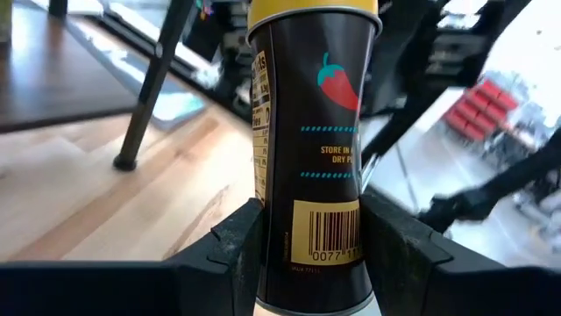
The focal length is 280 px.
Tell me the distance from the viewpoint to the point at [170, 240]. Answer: About 34.7 cm.
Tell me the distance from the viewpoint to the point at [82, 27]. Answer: About 58.9 cm.
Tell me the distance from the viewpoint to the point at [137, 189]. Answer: About 37.7 cm.
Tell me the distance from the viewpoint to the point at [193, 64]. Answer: About 72.1 cm.
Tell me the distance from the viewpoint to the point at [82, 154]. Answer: About 37.1 cm.
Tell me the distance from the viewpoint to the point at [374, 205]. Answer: About 9.4 cm.
